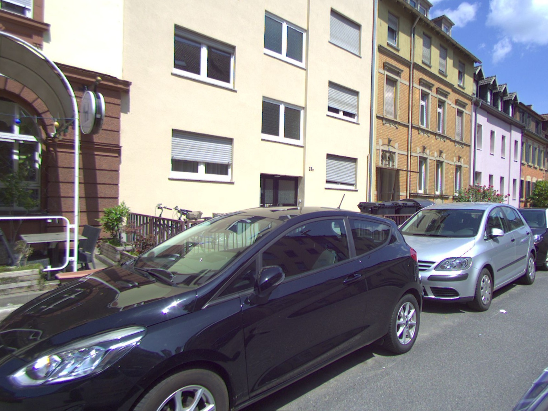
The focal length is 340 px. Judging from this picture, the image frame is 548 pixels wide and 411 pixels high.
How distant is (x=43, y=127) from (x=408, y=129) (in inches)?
594

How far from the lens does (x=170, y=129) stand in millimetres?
9146

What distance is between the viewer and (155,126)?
8.90 meters

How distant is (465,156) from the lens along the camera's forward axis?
2124 centimetres

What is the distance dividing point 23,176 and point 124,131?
231 centimetres

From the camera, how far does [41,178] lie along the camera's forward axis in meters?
7.40

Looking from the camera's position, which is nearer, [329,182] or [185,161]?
[185,161]

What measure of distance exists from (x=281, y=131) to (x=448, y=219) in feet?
21.6

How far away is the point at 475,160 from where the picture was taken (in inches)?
861

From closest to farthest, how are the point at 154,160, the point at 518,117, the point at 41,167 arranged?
1. the point at 41,167
2. the point at 154,160
3. the point at 518,117

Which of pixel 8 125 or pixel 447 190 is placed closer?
pixel 8 125

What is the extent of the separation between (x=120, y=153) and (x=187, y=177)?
184 cm

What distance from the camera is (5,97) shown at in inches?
278

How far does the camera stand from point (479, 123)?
22.6 metres

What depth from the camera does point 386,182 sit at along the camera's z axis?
15776 millimetres

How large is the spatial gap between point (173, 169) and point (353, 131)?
25.6 ft

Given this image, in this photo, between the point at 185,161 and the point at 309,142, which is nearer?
the point at 185,161

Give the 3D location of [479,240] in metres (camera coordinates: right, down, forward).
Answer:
(3.10, 0.51, 5.05)

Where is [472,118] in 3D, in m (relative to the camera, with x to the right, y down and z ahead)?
(12.81, -5.44, 21.64)

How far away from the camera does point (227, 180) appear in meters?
10.3

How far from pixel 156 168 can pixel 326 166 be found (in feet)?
21.4

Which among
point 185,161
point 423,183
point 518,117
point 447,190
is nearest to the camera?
point 185,161

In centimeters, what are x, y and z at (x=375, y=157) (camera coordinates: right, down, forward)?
(450, -204, 1498)
